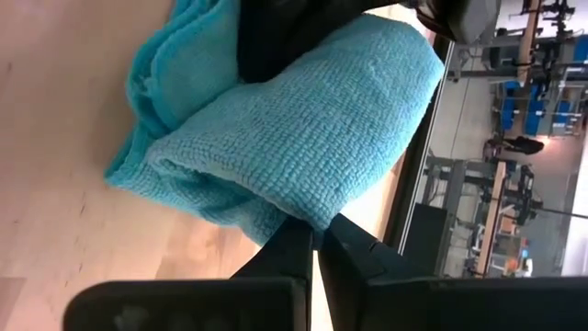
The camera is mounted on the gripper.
> How far is the roll at column 303, row 129 from where the picture was taken?
93mm
> Is pixel column 187, row 39 in excess of 200mm from the lens? Answer yes or no.
no
> When you look at this picture and think about how far things are from the camera, which would you say is nearer, pixel column 134, row 245 or pixel column 346, row 304?
pixel column 346, row 304
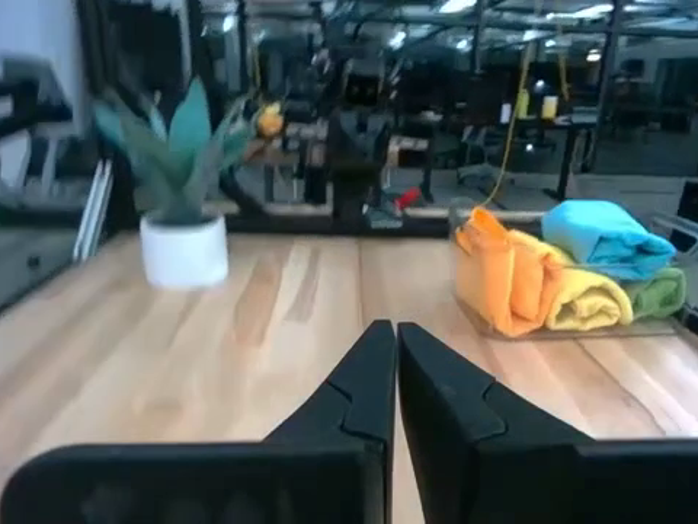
> How far is the lime green towel at column 655, row 291 from where the picture was taken?
491mm
> Is pixel column 527, row 108 in excess of 3000mm from the lens? Answer yes or no.
yes
> When you look at this picture and think about how far things are from the camera, which would you say is nearer, pixel column 532, row 73 or the plush yellow towel at column 594, row 303?
the plush yellow towel at column 594, row 303
